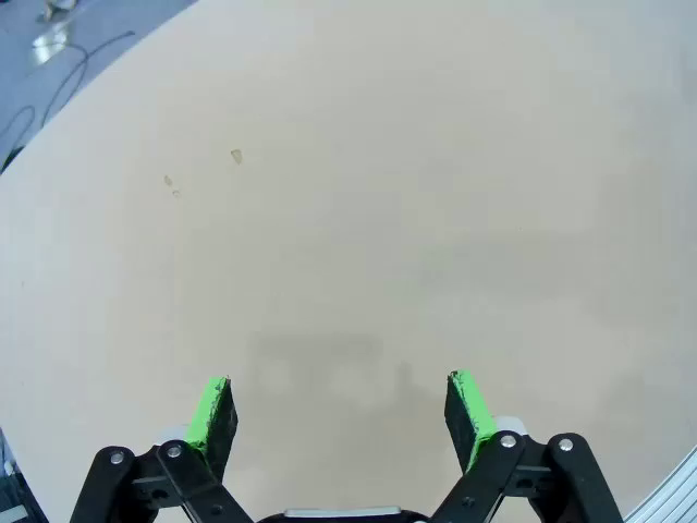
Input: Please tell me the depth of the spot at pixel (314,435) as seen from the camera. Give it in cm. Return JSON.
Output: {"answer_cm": 24}
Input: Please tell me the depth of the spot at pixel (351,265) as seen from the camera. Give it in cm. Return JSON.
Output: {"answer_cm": 25}
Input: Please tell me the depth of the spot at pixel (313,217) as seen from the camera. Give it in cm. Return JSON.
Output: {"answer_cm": 26}
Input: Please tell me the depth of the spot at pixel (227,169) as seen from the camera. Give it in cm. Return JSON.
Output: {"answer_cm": 27}
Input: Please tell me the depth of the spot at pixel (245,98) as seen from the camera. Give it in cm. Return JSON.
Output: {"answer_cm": 28}
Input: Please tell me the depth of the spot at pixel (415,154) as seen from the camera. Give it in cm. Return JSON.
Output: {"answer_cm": 26}
